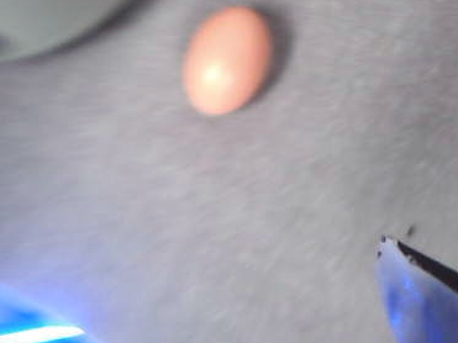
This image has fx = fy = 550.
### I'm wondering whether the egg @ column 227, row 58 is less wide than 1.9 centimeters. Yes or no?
No.

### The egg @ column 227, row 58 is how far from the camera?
28.9 centimeters.

